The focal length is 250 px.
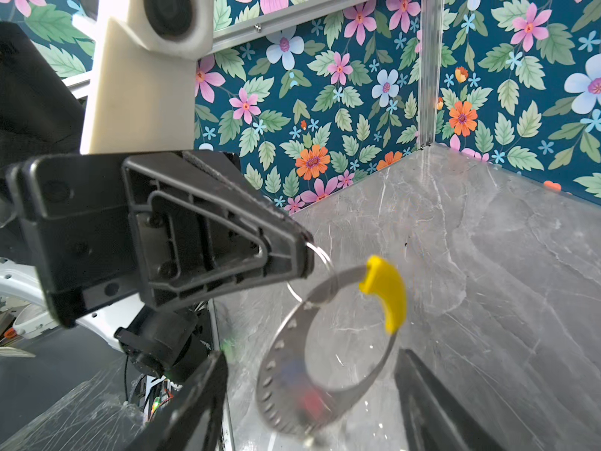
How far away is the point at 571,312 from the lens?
339mm

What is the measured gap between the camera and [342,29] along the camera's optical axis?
0.563 metres

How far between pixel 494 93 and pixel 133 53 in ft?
2.355

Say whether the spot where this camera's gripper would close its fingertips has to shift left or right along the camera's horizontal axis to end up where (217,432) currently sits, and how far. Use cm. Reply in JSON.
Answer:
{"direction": "left", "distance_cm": 3.2}

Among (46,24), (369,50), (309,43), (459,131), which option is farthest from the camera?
(459,131)

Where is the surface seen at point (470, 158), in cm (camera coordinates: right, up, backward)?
(44.8, 16.8, -64.6)

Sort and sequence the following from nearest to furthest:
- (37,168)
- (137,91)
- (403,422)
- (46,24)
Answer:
(403,422), (37,168), (137,91), (46,24)

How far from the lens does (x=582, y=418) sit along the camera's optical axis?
26.8cm

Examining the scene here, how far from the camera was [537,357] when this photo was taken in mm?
316

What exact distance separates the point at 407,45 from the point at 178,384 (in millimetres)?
846

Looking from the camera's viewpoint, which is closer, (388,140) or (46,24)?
(46,24)

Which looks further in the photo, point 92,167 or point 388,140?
point 388,140

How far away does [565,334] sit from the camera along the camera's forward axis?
324 mm

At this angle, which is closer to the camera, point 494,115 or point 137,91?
point 137,91

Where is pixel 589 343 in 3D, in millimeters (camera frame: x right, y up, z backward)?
(367, -141, -310)

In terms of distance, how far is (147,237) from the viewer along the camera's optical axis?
107 millimetres

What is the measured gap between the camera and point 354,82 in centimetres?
63.4

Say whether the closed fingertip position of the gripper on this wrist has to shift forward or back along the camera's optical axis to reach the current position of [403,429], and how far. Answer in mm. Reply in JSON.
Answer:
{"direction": "back", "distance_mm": 33}

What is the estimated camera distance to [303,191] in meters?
0.738

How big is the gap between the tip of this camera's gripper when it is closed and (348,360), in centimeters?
32.3

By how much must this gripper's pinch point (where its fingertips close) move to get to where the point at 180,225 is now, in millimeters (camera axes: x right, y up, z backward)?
(-54, 48, -14)

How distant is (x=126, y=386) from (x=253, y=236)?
1.658ft

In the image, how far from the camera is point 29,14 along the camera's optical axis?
394mm

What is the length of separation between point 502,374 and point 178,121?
0.431 m

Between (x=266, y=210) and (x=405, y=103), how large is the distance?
2.543 feet

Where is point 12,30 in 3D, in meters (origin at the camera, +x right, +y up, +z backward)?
(-0.151, 0.096, -0.137)

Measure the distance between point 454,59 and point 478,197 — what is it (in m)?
0.344
